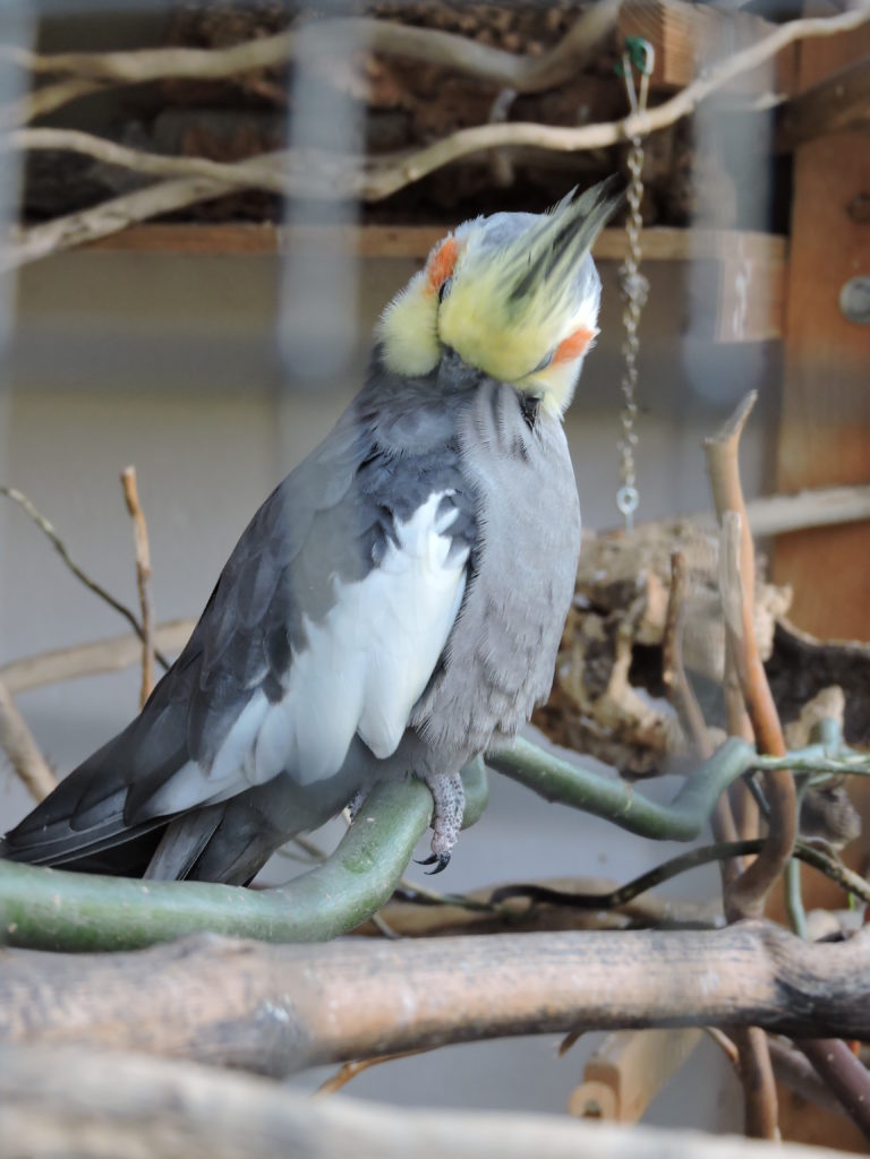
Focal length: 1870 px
How wide is the metal chain where the fingers would close on it? Approx. 1.0 cm.
distance the thin twig seen at x=751, y=666 and the metal chain seen at x=633, y=282 Approx. 15.2 cm.
Need the metal chain's length. Approx. 17.9 cm.
Please tell me the depth of the thin twig seen at x=751, y=666 as seen from the camera. Approx. 60.3 cm.
